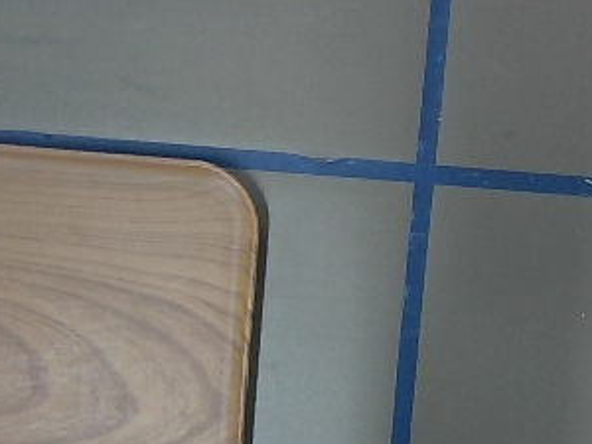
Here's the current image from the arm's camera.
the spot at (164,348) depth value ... 0.48 m
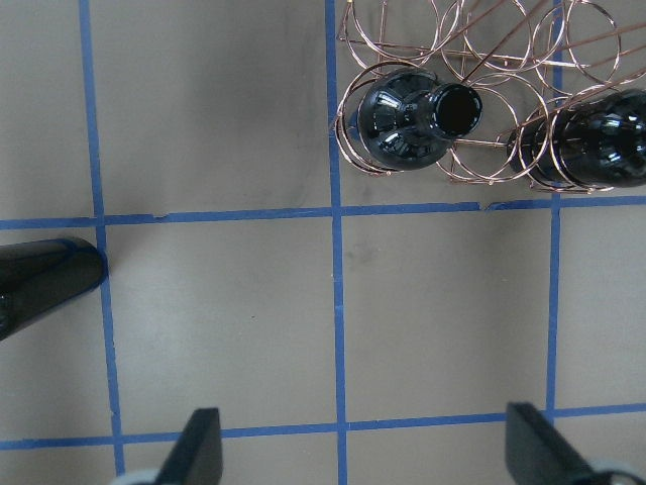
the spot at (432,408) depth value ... 0.53 m
